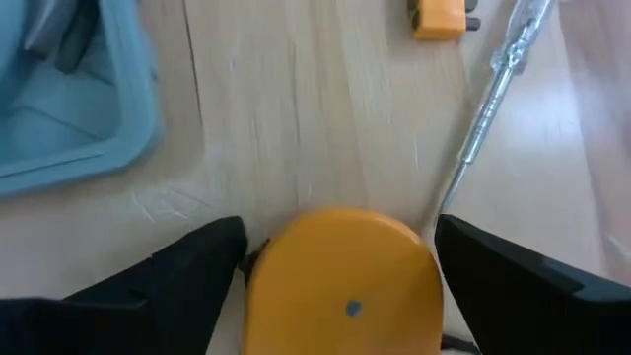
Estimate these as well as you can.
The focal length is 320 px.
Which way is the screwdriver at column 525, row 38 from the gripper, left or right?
right
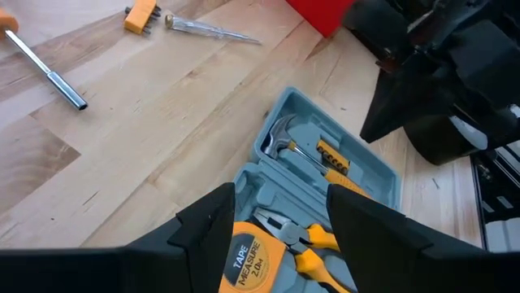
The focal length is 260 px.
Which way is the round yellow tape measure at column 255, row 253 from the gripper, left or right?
left
